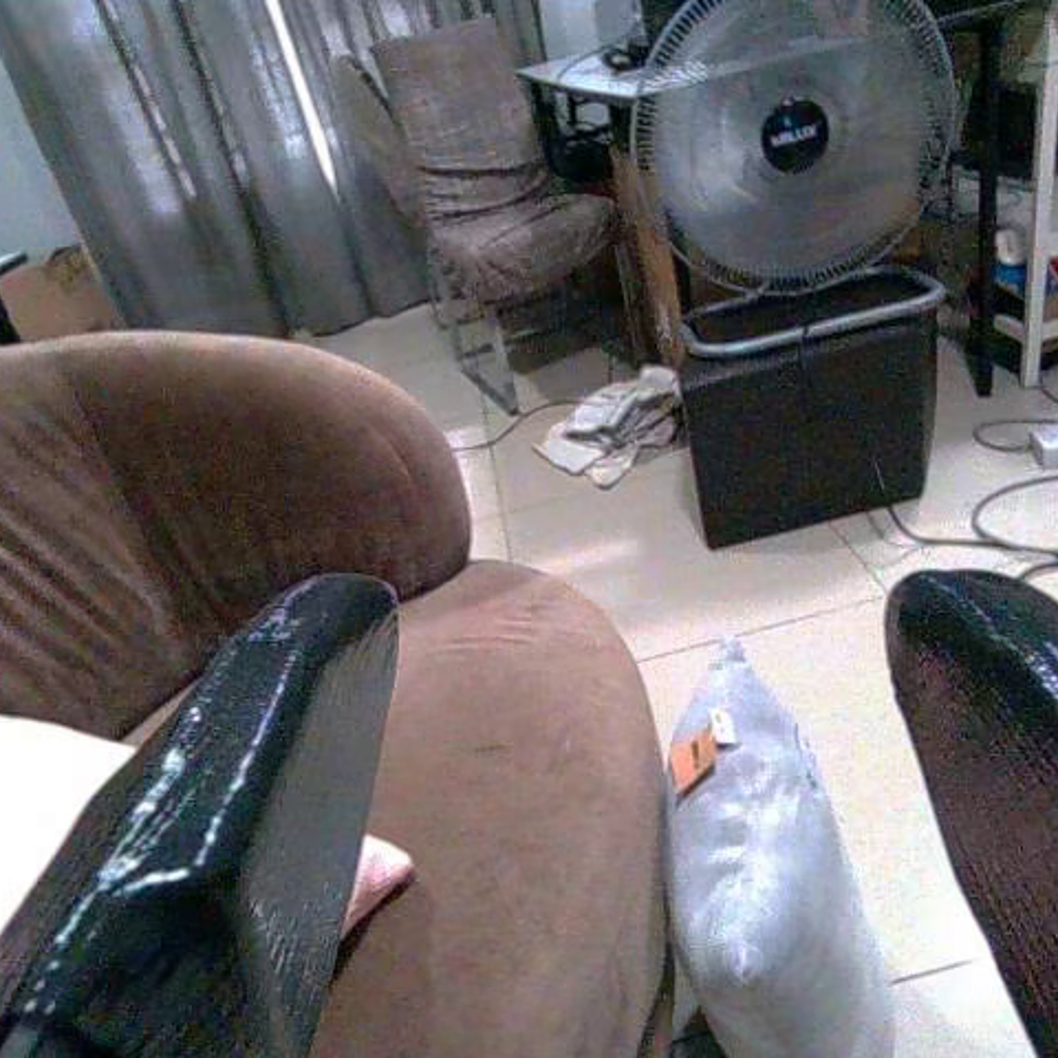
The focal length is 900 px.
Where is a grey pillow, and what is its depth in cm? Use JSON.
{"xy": [772, 882], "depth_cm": 55.0}
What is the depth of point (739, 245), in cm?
130.9
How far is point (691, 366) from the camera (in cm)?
133.9
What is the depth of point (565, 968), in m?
0.532
